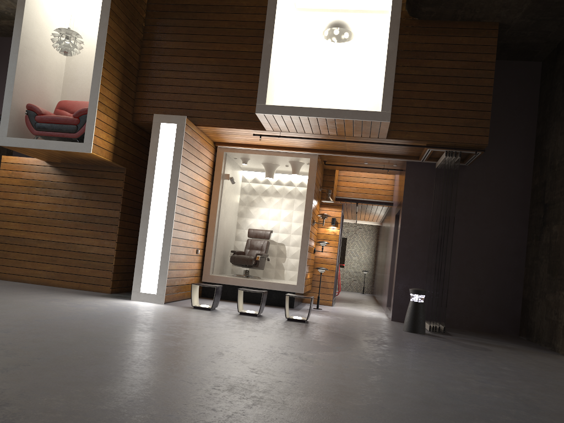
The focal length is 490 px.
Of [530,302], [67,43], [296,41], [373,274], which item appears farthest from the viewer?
[373,274]

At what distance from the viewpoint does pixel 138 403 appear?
111 inches

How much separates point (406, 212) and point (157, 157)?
15.2 feet

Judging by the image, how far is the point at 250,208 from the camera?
11.2m

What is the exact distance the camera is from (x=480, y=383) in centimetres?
439

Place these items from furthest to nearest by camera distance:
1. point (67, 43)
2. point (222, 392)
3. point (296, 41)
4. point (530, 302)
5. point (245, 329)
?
point (296, 41) → point (530, 302) → point (67, 43) → point (245, 329) → point (222, 392)

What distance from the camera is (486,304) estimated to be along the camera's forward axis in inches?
350

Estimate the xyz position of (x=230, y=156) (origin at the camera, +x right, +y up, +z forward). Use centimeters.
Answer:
(-107, 164, 1009)

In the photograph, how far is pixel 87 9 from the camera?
29.4 feet

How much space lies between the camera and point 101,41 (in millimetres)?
7555

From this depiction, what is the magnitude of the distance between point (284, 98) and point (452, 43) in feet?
9.68

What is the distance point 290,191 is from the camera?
36.5 ft

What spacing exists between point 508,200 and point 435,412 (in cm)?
673

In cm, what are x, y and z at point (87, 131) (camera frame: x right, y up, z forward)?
(-299, 160, 750)

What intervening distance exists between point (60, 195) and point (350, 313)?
5.90 metres

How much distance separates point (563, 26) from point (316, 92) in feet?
13.4

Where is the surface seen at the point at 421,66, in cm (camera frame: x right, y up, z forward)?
(227, 277, 796)

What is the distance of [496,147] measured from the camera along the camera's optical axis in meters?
9.06

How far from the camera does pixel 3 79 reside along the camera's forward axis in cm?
1055

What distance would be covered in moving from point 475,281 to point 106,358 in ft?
23.4

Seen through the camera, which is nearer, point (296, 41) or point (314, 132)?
point (314, 132)

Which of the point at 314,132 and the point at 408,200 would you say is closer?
the point at 314,132

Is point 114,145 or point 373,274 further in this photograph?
point 373,274
